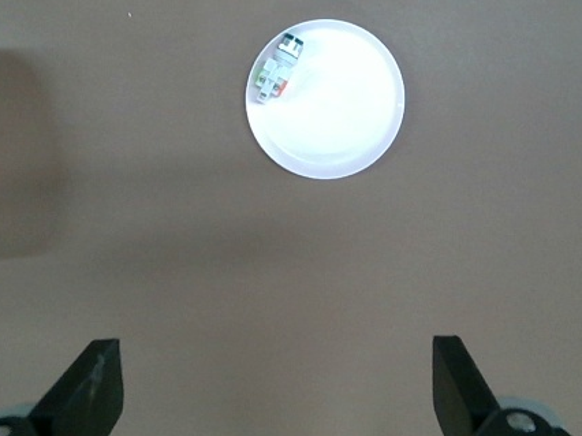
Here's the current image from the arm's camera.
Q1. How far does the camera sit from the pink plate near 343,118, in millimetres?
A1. Around 628 millimetres

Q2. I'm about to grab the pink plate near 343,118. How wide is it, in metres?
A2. Around 0.186 metres

